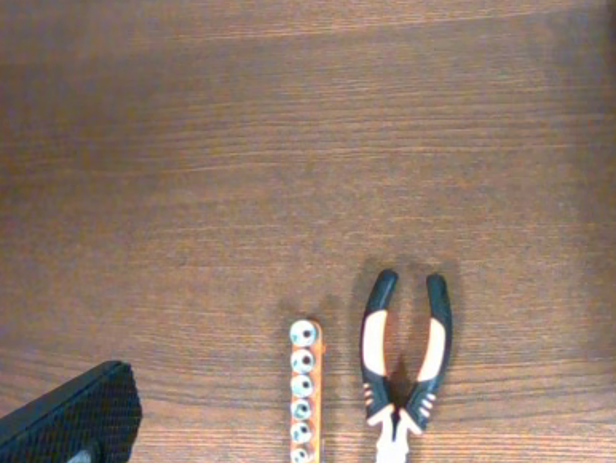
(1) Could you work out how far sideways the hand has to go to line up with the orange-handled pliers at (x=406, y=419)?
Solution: right: 1.3 centimetres
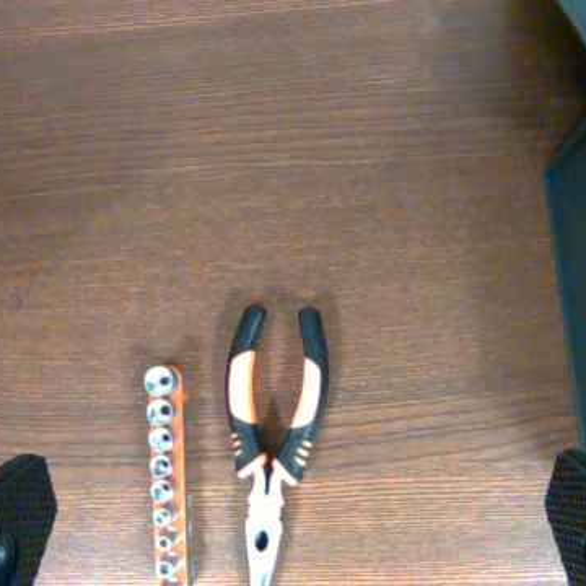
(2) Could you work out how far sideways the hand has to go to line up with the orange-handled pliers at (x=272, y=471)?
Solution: left: 1.5 centimetres
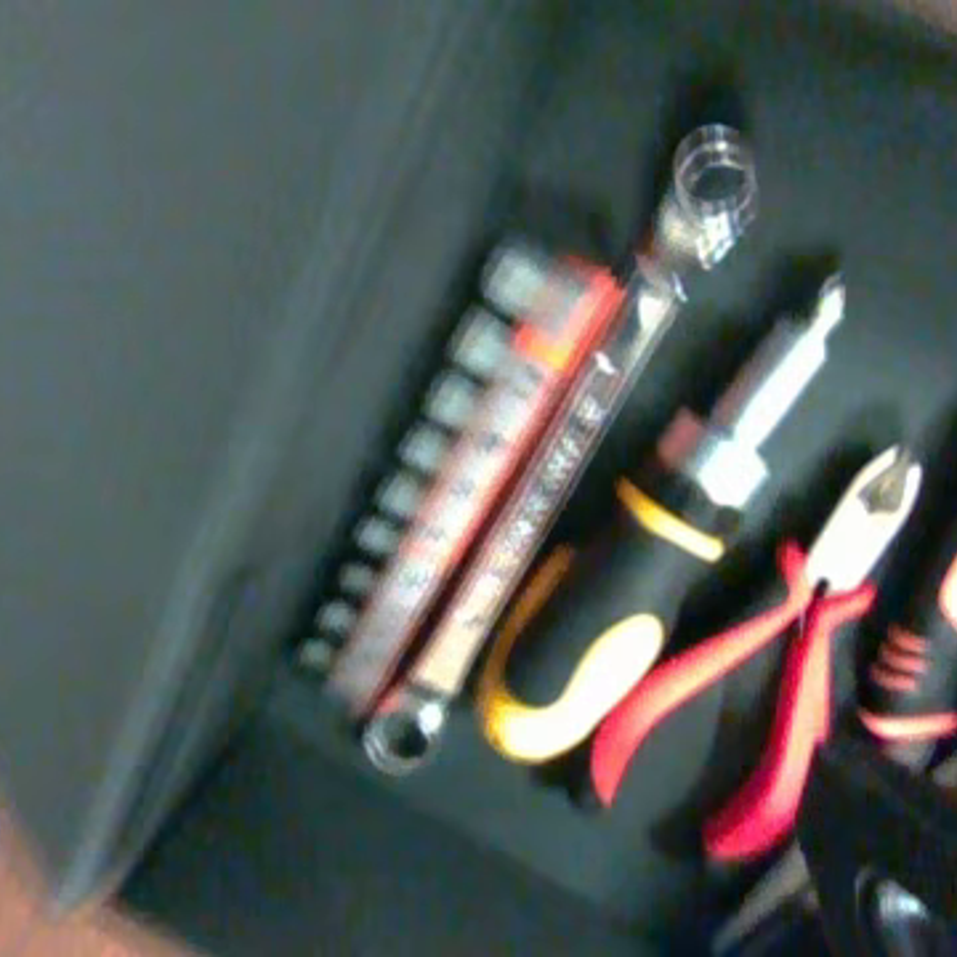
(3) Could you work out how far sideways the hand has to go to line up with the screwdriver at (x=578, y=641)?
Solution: right: 4.0 centimetres
